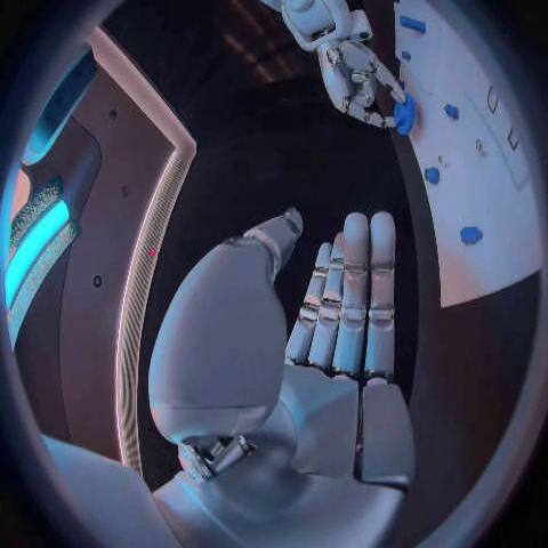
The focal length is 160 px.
[request] How far is pixel 182,180 from pixel 150,161? (in cm) Return JSON.
[reply] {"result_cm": 38}
[request] Could you estimate how far pixel 182,180 is from the camera? (in cm) Return JSON.
[reply] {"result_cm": 134}
[request] Can you see whether pixel 150,161 or pixel 188,147 is farther from the camera? Return JSON.
[reply] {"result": "pixel 188,147"}
[request] So how far is pixel 233,159 from pixel 186,138? (in cm) Return JSON.
[reply] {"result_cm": 82}
[request] Which one is deeper in the image, pixel 233,159 or pixel 186,138? Return JSON.
[reply] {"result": "pixel 186,138"}
[request] distance camera pixel 201,171
(in cm) Return JSON.
[reply] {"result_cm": 123}
[request] How far does pixel 224,175 lie from the point of view of this shot? (in cm) Return JSON.
[reply] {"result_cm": 107}
